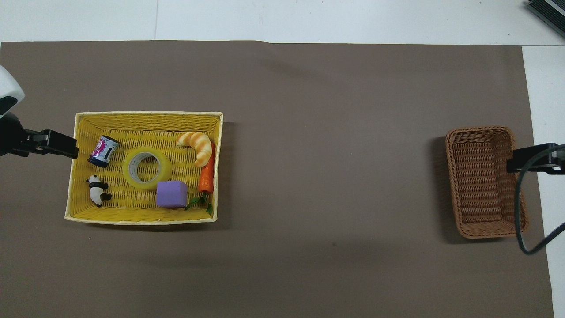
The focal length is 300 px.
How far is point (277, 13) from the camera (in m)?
0.949
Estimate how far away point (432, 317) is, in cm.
82.4
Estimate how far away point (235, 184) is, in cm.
86.5
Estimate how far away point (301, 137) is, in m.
0.890
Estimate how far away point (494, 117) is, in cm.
89.9
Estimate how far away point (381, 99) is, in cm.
90.7
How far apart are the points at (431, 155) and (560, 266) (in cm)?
46.8
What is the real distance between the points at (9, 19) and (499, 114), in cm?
152.8
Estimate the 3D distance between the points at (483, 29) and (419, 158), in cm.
46.6
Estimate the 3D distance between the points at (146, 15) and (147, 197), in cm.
56.4
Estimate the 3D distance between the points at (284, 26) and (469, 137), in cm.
63.7
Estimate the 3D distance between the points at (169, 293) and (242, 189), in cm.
34.2
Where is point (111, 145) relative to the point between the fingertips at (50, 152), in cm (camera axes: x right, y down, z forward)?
-3.0, -2.5, 25.6
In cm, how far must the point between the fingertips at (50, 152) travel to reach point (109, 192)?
30.0
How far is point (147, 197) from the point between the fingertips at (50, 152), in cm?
31.0
